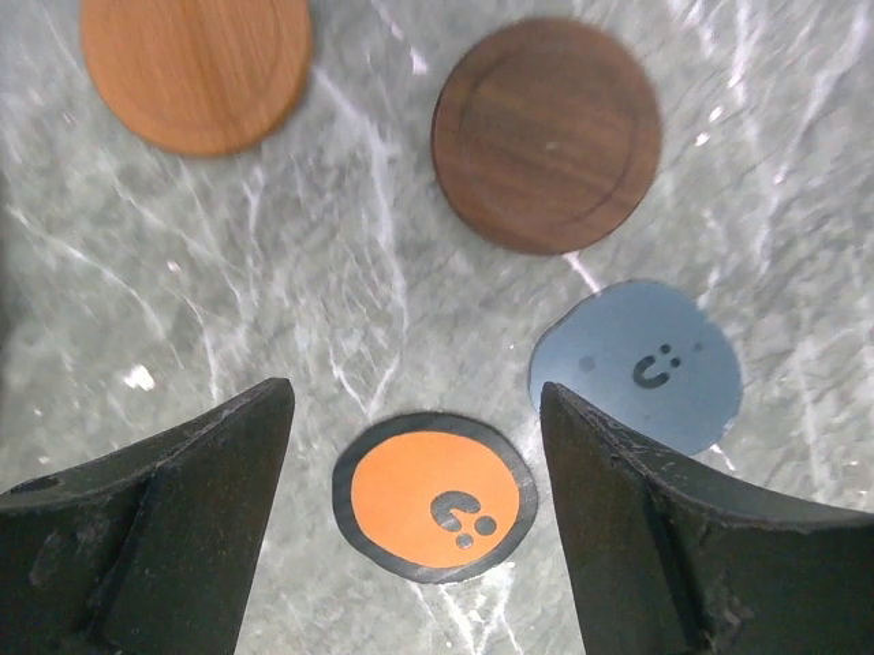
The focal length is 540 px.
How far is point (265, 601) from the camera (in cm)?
25.4
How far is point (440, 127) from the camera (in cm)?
20.9
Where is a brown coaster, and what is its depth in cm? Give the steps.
Pixel: (548, 126)
Edge pixels: (432, 136), (660, 136)
Apparent size = 660 − 432 = 228 px
Actual size ≈ 8.9 cm
Distance = focal length × actual size ÷ apparent size = 540 × 8.9 ÷ 228 = 21.1 cm
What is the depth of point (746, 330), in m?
0.225
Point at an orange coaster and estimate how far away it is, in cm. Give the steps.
Pixel: (434, 494)
Edge pixels: (333, 498), (537, 498)
Apparent size = 537 − 333 = 204 px
Actual size ≈ 9.2 cm
Distance = focal length × actual size ÷ apparent size = 540 × 9.2 ÷ 204 = 24.4 cm
